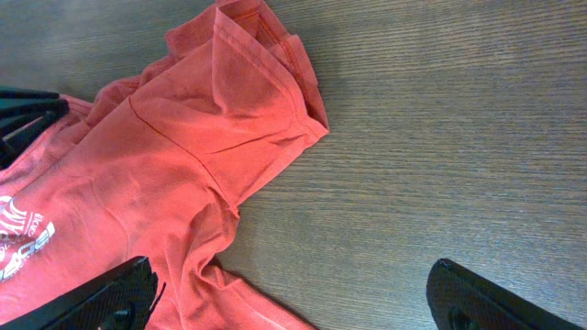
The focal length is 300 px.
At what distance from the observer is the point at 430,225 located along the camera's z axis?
8.18 inches

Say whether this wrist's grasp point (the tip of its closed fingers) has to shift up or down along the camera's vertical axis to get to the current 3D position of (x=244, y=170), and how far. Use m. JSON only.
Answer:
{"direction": "up", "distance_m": 0.029}

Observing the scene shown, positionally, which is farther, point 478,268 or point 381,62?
point 381,62

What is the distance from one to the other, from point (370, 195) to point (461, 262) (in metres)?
0.075

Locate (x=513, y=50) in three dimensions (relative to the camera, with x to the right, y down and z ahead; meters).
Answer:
(0.150, -0.076, 0.199)

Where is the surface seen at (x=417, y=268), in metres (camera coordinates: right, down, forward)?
(0.089, 0.073, 0.209)

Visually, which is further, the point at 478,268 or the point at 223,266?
the point at 223,266

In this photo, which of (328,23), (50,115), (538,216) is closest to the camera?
(538,216)

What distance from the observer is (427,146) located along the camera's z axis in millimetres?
211

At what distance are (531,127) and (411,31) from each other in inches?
4.10

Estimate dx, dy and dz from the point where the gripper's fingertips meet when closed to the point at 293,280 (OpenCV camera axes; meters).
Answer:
(0.003, 0.057, 0.140)

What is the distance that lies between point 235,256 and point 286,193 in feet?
0.229

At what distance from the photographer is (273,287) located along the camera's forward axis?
239 mm

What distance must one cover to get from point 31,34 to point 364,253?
42.8cm

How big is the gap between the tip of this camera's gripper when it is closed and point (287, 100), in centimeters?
14.2

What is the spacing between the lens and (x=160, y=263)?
254mm

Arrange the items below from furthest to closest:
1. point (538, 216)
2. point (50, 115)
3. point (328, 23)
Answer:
1. point (50, 115)
2. point (328, 23)
3. point (538, 216)

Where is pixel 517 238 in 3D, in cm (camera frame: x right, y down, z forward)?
(14.8, 4.9, 19.2)

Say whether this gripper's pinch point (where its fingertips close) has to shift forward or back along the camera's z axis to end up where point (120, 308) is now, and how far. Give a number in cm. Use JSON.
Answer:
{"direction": "back", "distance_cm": 1.7}

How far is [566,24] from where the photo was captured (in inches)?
7.51

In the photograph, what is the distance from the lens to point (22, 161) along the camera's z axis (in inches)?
11.98

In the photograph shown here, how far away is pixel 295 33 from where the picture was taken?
244 mm

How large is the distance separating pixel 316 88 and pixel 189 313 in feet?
0.679

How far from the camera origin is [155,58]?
284mm

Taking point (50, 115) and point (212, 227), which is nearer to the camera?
point (212, 227)

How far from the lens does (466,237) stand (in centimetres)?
20.1
